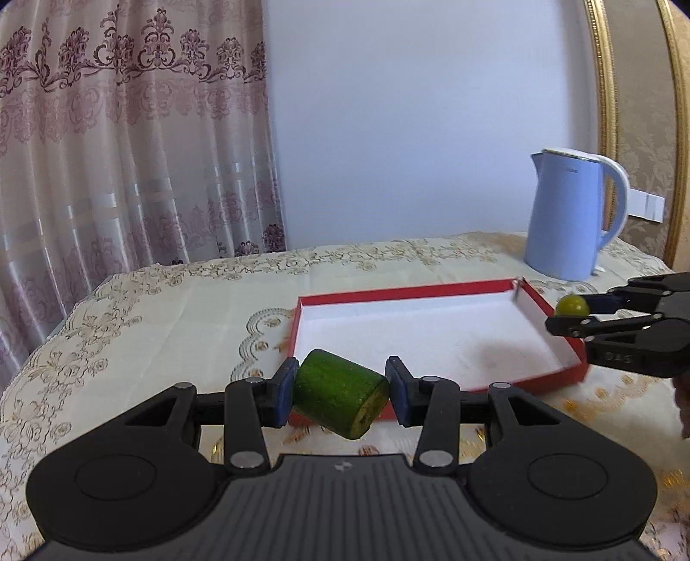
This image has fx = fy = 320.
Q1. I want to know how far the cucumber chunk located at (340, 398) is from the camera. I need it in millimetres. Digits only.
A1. 122

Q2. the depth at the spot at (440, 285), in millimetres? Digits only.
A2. 419

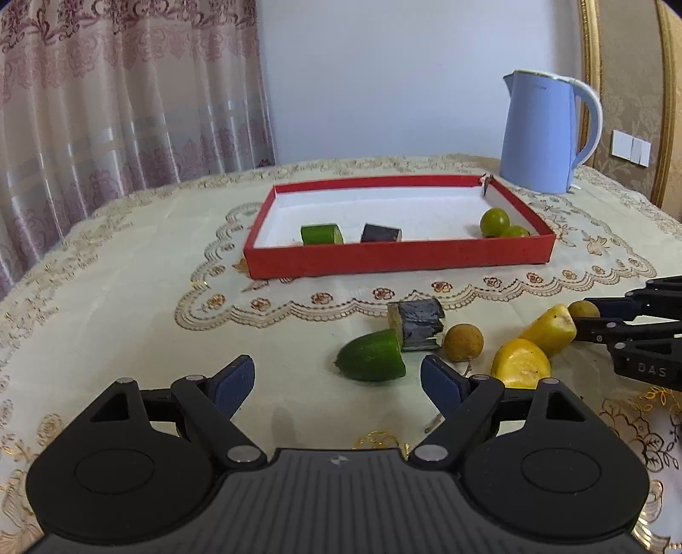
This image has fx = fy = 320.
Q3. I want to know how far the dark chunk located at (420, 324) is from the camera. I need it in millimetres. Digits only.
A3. 198

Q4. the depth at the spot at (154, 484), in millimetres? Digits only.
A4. 46

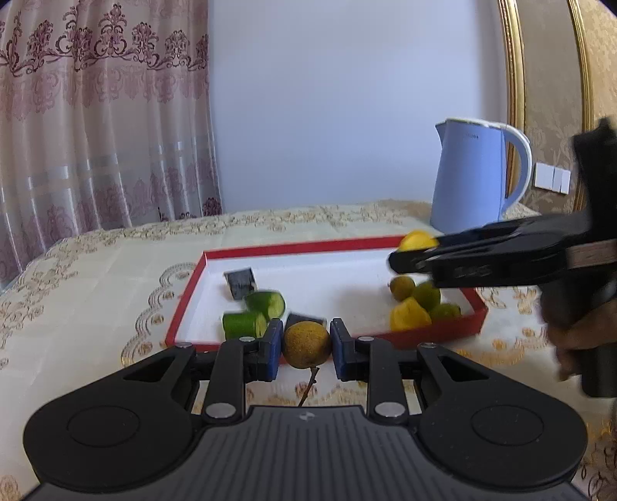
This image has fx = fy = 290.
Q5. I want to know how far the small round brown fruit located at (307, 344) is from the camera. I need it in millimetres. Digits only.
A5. 128

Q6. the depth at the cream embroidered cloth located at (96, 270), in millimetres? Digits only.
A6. 407

